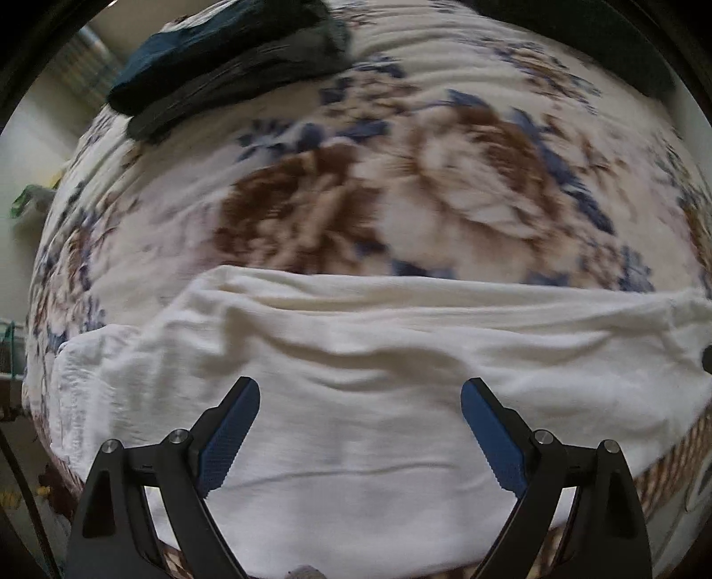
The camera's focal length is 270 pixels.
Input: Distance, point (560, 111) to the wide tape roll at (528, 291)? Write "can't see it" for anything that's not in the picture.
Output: can't see it
